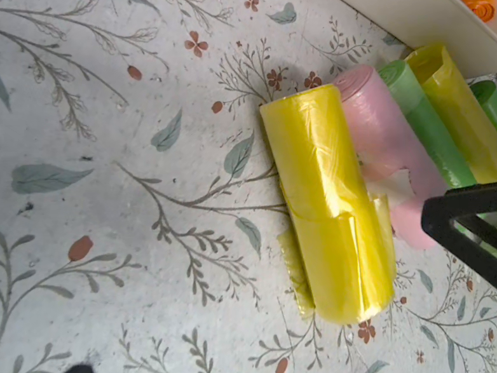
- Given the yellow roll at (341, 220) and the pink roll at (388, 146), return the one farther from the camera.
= pink roll
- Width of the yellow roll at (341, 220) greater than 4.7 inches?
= no
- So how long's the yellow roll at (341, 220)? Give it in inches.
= 5.0
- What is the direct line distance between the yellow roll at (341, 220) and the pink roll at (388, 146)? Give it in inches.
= 2.7
